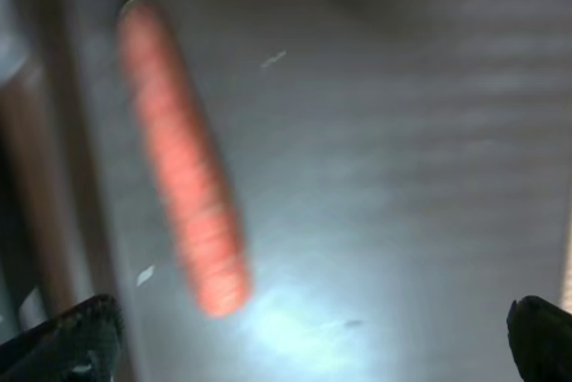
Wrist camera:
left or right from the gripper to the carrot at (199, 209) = Left
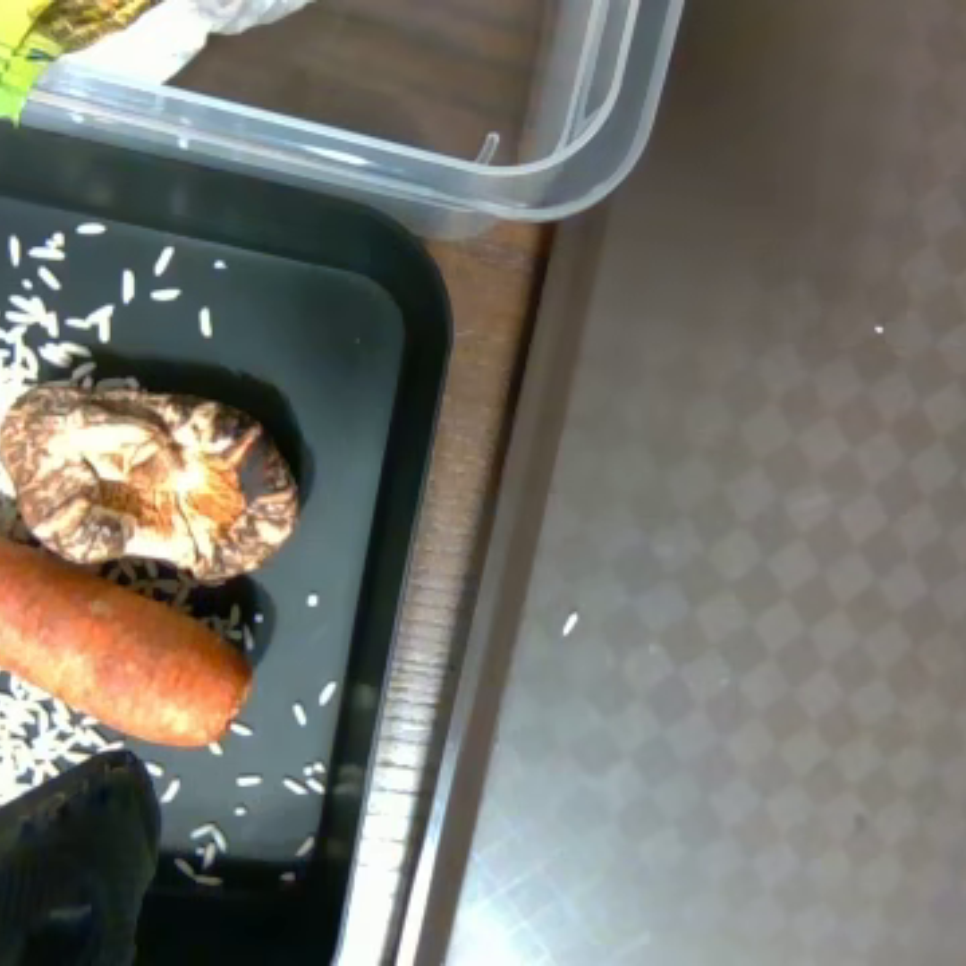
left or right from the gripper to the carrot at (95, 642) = Left
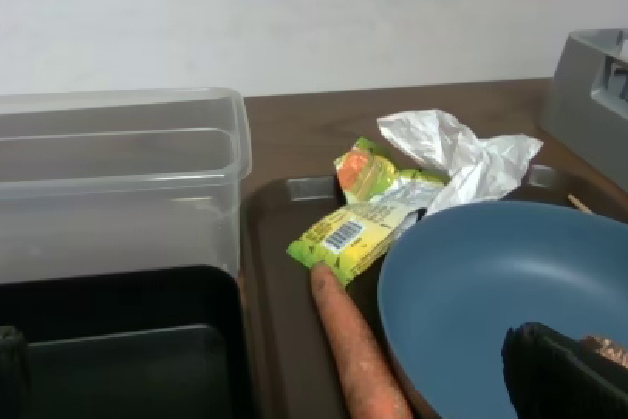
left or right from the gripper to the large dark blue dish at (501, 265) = Right
